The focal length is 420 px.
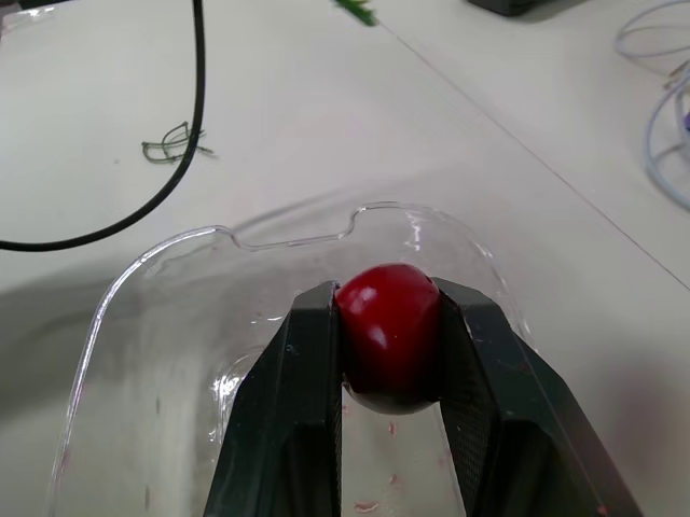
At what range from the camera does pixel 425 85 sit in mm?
369

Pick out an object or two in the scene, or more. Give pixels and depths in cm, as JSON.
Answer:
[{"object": "cherry", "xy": [388, 335], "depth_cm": 7.8}]

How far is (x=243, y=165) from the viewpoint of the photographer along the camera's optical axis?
12.57 inches

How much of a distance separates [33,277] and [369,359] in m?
0.274

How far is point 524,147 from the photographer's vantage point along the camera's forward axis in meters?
0.310

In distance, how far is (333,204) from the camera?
289 millimetres

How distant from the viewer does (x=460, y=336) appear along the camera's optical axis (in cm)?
7.3

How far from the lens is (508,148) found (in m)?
0.311

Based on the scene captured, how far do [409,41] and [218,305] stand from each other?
32.8cm

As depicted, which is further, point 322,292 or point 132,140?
point 132,140

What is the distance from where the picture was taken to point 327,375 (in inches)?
2.49

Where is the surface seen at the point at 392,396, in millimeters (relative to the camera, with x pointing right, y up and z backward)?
(9, -27, -82)

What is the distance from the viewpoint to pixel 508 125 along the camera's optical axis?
0.327 m

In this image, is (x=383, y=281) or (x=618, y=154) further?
(x=618, y=154)

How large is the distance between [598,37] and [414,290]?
1.452 feet

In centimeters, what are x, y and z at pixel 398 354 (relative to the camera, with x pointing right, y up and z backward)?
(1.0, -1.7, -7.8)

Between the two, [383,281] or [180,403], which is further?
[180,403]
